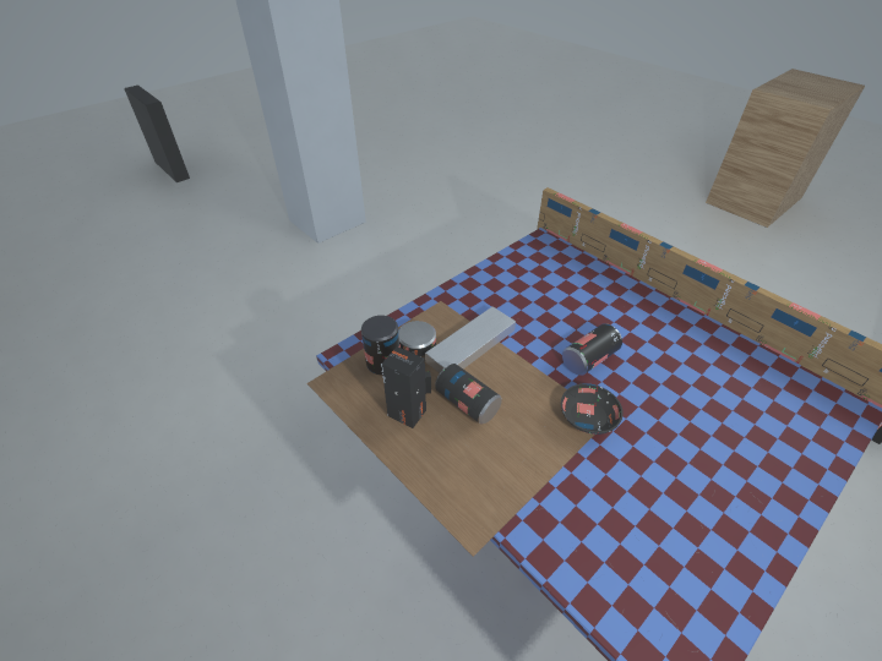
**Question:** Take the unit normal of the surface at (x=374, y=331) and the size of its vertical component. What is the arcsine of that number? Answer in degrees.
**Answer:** roughly 89°

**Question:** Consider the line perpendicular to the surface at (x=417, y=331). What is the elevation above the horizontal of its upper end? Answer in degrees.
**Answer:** roughly 90°

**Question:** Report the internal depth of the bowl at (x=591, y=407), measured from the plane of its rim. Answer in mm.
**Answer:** roughly 25 mm

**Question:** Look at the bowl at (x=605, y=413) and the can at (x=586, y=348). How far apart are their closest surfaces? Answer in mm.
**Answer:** roughly 36 mm

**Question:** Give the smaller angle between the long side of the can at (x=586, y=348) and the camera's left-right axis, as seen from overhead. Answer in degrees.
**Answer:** roughly 38°

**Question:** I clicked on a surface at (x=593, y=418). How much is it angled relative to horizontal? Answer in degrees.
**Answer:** roughly 0°

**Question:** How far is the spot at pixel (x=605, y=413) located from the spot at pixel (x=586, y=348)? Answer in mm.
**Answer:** roughly 135 mm

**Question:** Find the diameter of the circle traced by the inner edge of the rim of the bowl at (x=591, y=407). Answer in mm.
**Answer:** roughly 109 mm

